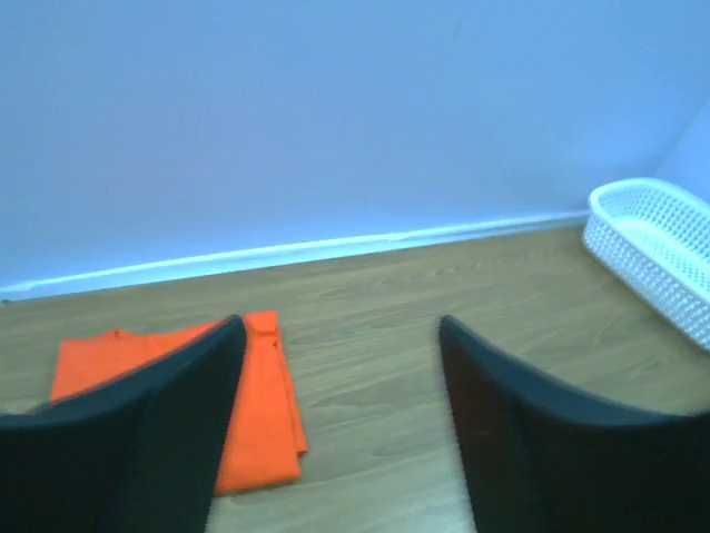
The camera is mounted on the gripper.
Input: Can you tell how far the spot at (277, 369) is from the camera? No need to be exact. Don't use digits.
Output: Fifty-one centimetres.
Input: Depth difference? the spot at (505, 264) vs. the spot at (218, 26). No need to be exact. Don't use digits.
Output: Twenty-eight centimetres.
Input: Of the spot at (74, 254) and the spot at (82, 95), which is a longer way from the camera?
Output: The spot at (74, 254).
Input: Depth of the spot at (124, 80) from the viewer? No need to be exact. Don't use digits.
Output: Forty-six centimetres.
Input: How far is it from the spot at (505, 264) over to the spot at (74, 254)? No need to be exact. Don't use digits.
Output: Sixty-six centimetres.
Input: What is the distance between the camera and the spot at (19, 149)? No need to be exact. Don't use digits.
Output: Forty-eight centimetres.
